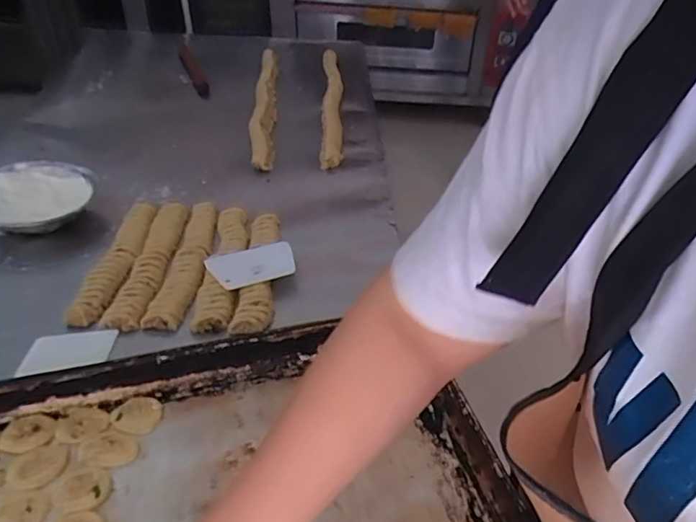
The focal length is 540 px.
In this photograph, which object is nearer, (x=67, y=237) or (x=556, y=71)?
(x=556, y=71)

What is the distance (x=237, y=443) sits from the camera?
0.55 metres

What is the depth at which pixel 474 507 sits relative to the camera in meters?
0.49

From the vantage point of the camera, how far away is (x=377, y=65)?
2.82m

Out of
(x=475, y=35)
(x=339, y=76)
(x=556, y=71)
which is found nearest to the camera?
(x=556, y=71)

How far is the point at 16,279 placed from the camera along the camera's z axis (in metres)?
0.85

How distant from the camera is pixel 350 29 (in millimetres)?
2648

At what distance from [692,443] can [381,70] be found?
2.82 meters

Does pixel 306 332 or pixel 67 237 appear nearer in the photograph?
pixel 306 332

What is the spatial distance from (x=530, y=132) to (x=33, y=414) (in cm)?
55.2

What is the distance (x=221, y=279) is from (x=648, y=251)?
68.0cm

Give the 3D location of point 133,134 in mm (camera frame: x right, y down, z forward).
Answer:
(-518, -308, 1364)

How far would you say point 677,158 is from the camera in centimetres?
20.1

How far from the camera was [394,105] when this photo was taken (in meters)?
2.77

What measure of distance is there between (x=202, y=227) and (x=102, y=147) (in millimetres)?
579

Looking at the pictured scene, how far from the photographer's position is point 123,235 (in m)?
0.91

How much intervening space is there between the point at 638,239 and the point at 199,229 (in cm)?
81.4

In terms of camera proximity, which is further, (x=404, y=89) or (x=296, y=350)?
(x=404, y=89)

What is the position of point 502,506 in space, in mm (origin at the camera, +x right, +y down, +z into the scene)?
(136, 216, 469)

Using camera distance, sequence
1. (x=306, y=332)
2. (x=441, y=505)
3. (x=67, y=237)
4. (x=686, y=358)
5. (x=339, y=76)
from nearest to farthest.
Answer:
(x=686, y=358) → (x=441, y=505) → (x=306, y=332) → (x=67, y=237) → (x=339, y=76)

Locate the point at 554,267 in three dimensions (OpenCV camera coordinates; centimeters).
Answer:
(9.9, 0.3, 25.2)

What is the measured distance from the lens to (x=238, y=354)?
0.60 m

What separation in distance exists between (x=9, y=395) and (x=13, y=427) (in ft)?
0.11
